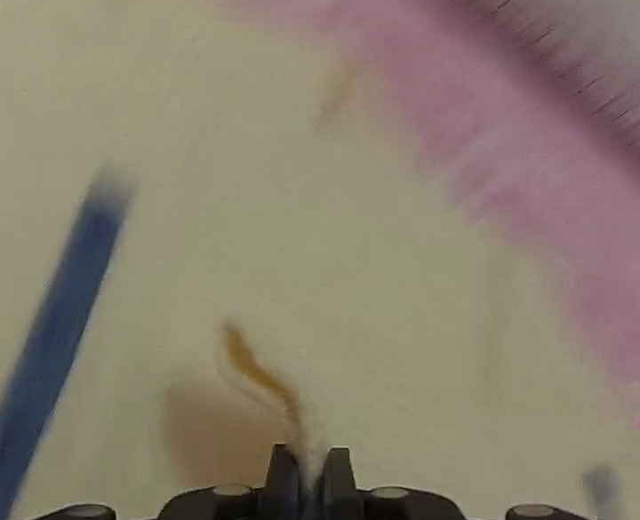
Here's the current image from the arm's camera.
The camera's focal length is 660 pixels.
[INFO] depth of the spot at pixel (287, 83): 302 mm.
[INFO] the spot at pixel (317, 210) distance from the spot at pixel (500, 326): 116 mm.
[INFO] the spot at pixel (536, 215) ↔ the spot at pixel (287, 83) distance: 182 mm.
[INFO] distance from the spot at pixel (65, 137) to the spot at pixel (410, 106): 202 mm.
[INFO] the spot at pixel (410, 106) distance from lens: 359 mm.
[INFO] measured depth of the spot at pixel (317, 210): 280 mm.
[INFO] depth of the spot at pixel (536, 215): 395 mm.
[INFO] the spot at pixel (65, 137) distance from lens: 218 mm.
